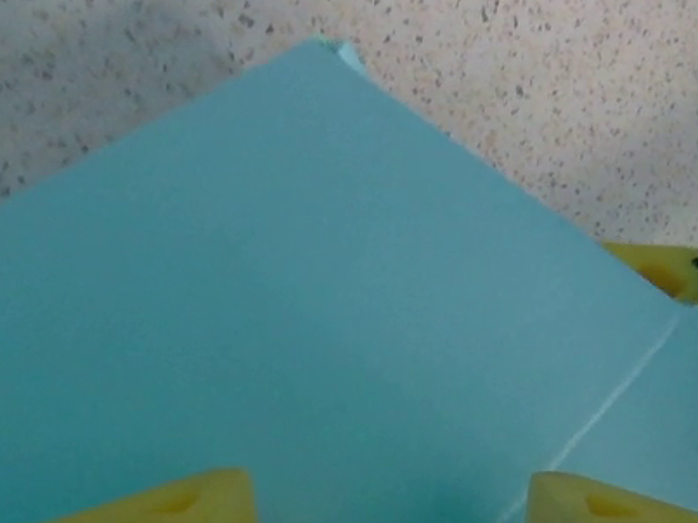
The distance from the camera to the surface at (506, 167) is 25.2 cm.
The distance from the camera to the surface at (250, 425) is 10.1 cm.
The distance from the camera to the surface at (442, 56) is 24.1 cm.
